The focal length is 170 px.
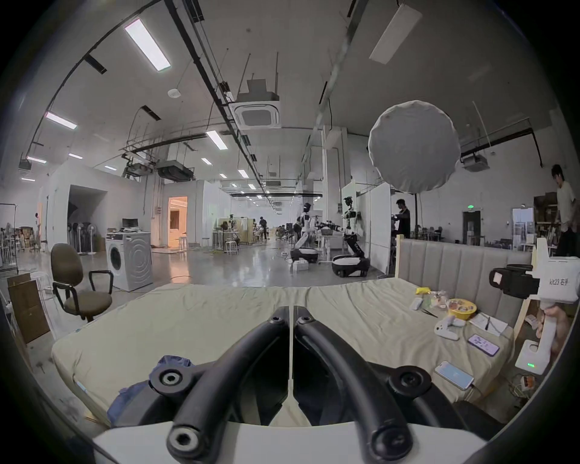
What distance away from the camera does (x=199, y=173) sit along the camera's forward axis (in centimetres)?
718.1

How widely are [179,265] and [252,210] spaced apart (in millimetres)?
4616

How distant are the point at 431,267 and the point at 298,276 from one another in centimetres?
257.7

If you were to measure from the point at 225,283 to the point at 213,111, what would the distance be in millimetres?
5799

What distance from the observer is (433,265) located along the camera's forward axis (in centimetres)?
89.6

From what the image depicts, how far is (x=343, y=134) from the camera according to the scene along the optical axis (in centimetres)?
628.2

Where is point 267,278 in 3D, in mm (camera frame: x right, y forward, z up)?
(-451, 3264, -885)

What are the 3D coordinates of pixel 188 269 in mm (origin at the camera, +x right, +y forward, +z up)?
(-2353, 3486, -861)

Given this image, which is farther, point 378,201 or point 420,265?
point 378,201

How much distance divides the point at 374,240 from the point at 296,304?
3.090 meters

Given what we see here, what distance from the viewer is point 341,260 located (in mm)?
3186

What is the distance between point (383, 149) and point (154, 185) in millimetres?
8381

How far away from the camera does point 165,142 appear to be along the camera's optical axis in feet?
13.608

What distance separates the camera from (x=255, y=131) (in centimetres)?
655.6

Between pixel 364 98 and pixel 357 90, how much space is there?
0.440m

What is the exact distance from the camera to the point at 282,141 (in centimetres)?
720.7

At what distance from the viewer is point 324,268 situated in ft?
12.738

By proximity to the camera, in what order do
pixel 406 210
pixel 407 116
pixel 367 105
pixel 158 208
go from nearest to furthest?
pixel 407 116
pixel 406 210
pixel 367 105
pixel 158 208

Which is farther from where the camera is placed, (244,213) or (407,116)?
(244,213)

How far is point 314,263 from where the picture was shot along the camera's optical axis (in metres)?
4.345

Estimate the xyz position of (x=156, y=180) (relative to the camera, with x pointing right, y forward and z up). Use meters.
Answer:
(-6.013, 5.954, 2.331)

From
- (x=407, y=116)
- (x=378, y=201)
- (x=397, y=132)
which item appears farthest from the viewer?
(x=378, y=201)

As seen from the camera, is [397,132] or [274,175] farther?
[274,175]
